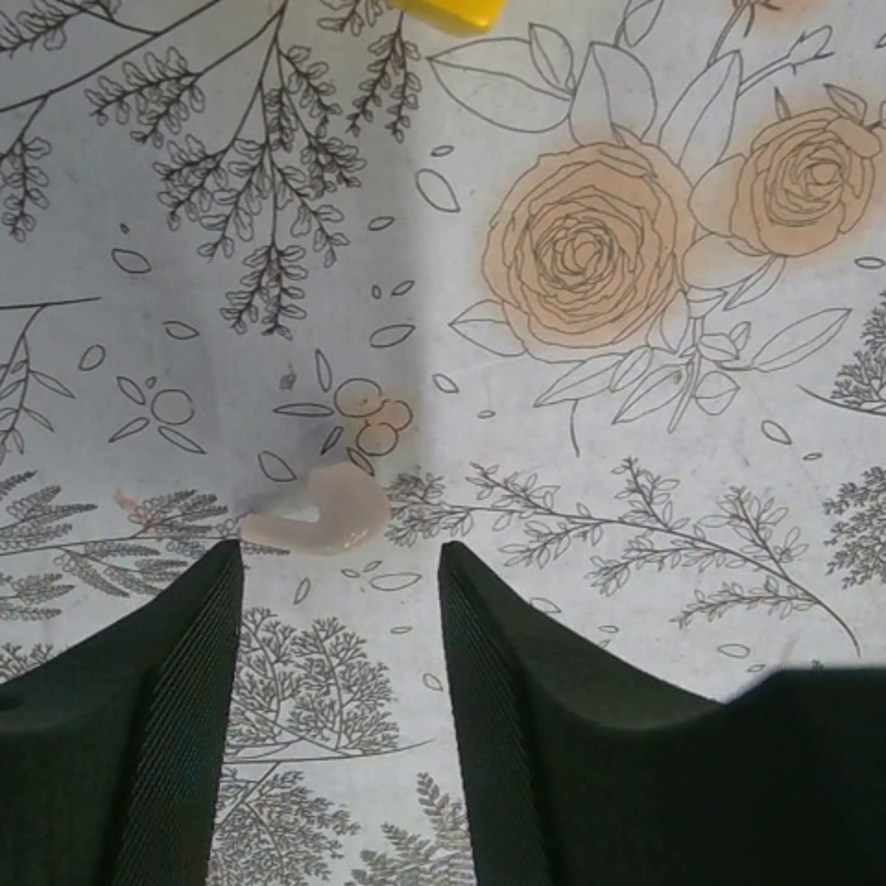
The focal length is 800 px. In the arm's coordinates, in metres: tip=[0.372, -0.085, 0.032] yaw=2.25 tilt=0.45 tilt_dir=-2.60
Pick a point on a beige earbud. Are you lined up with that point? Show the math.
Beige earbud: at (344, 490)
Going straight down, the gripper lands at: (340, 506)
Error right in the picture: about 0.002 m
Error up in the picture: about 0.004 m
Picture right, in the arm's axes = (cos(yaw), sin(yaw)) = (cos(2.25), sin(2.25)) = (-0.628, 0.778)
Picture up, in the arm's axes = (-sin(yaw), cos(yaw)) = (-0.778, -0.628)
Move = error right * picture right + error up * picture up = 0.002 * (-0.628, 0.778) + 0.004 * (-0.778, -0.628) = (-0.004, -0.001) m
Goal = tip + move = (0.372, -0.085) + (-0.004, -0.001) = (0.368, -0.086) m
Distance to move = sqrt((-0.004)^2 + (-0.001)^2) = 0.004 m
Lined up (within 0.02 m)? 0.004 < 0.02, so yes
